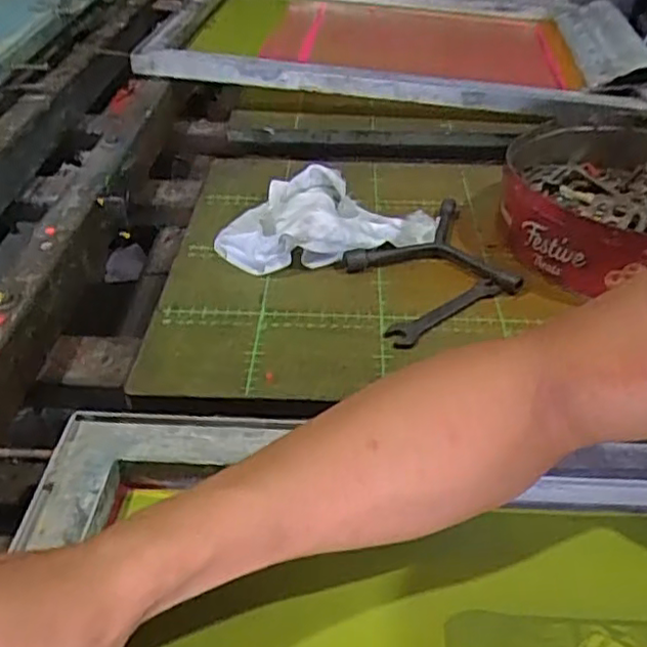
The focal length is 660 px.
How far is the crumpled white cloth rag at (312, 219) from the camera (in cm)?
63.2
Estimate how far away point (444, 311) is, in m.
0.55
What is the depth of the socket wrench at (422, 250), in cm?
64.0
